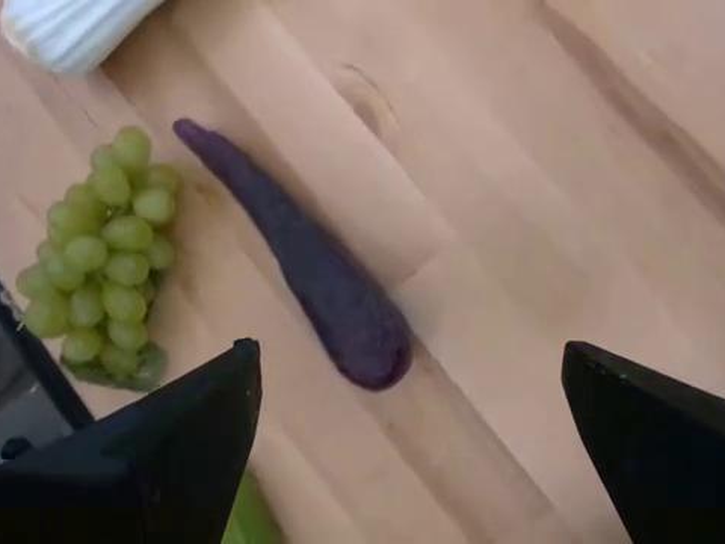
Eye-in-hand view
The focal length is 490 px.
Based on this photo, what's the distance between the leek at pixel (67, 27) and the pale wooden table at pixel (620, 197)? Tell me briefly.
roughly 26.9 cm
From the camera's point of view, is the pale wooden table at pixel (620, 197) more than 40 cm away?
No.
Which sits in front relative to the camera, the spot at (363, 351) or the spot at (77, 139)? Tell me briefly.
That would be the spot at (363, 351).
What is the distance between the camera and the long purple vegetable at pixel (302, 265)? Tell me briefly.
Estimated at 21.9 cm.
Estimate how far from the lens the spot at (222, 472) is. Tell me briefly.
Depth: 8.5 cm.
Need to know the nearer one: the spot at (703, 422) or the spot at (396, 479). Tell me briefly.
The spot at (703, 422) is in front.
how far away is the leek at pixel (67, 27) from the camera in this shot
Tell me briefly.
It's 23.8 cm away.
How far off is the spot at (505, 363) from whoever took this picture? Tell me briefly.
It's about 22.8 cm away.
